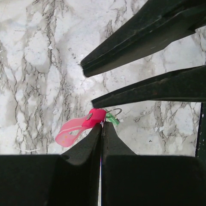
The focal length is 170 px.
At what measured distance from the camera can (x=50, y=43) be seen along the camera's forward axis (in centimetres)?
32.6

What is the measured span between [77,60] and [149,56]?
0.140 m

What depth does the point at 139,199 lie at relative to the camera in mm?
28

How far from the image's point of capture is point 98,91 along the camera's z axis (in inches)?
12.54

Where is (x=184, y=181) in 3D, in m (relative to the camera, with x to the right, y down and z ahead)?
(0.015, 0.014, 0.029)

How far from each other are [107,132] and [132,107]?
0.210 meters

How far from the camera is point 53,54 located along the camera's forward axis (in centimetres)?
32.4

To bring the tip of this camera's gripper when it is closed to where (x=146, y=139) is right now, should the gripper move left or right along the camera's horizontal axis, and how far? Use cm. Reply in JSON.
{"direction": "right", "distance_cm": 8.1}

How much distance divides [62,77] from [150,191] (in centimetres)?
30.9

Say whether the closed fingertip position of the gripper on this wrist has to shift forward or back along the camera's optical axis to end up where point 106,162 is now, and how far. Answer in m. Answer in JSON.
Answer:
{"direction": "back", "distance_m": 0.116}

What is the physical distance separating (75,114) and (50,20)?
7.43 inches

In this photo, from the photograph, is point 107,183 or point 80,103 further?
point 80,103

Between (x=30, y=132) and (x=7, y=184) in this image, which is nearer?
(x=7, y=184)

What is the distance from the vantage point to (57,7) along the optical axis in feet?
1.098

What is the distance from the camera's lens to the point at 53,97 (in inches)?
12.38

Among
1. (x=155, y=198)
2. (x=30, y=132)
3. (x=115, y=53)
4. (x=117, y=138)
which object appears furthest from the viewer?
(x=30, y=132)

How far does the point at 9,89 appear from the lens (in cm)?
31.3

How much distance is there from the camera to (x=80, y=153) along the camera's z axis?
3.13 inches

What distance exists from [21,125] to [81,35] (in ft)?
0.668

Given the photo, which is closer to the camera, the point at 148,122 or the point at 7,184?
the point at 7,184

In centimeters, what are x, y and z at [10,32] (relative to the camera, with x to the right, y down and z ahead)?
(-17.5, -13.3, 32.6)

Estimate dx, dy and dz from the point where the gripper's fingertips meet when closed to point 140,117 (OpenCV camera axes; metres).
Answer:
(0.070, 0.007, 0.166)

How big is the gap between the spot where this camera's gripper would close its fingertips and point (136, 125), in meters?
0.177

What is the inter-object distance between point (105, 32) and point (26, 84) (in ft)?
0.591

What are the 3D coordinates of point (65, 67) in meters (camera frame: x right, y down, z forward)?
(-0.070, -0.067, 0.322)

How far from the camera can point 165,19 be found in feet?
0.199

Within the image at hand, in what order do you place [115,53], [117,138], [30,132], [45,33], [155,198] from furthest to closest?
[45,33]
[30,132]
[117,138]
[115,53]
[155,198]
